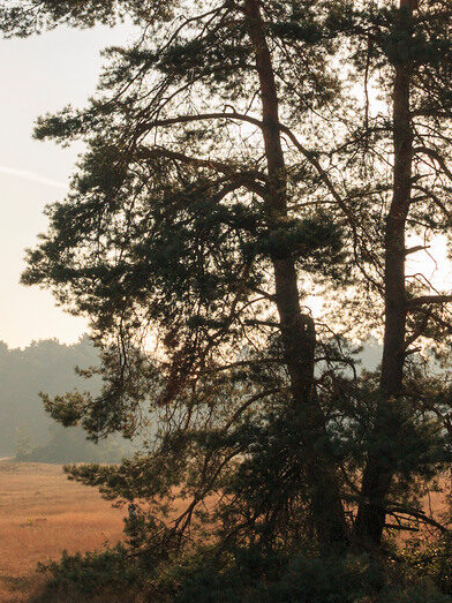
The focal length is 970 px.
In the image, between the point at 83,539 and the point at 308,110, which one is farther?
the point at 83,539

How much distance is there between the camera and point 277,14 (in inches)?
748

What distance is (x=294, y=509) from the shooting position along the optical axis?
18379 mm

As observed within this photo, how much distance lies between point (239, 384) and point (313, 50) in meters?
7.01

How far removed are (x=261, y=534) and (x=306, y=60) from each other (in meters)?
9.46

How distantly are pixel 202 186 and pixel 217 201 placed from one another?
145 cm

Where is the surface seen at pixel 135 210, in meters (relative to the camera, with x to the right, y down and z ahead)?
(-1.78, -1.80, 18.82)

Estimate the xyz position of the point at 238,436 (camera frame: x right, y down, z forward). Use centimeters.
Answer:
(19, 239, 1768)

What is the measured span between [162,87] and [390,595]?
34.5ft

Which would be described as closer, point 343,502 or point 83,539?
point 343,502

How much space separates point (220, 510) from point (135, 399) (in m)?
2.61

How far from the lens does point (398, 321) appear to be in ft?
64.3

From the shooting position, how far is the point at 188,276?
1653 cm

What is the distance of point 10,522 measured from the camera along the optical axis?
37.9 metres

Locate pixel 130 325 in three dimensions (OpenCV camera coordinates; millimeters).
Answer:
(-1835, 449, 18549)

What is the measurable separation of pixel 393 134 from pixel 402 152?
48 centimetres

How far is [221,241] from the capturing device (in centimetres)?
1708

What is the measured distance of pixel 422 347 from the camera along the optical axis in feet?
65.9

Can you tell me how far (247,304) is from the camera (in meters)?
18.6

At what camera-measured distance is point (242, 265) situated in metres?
17.1
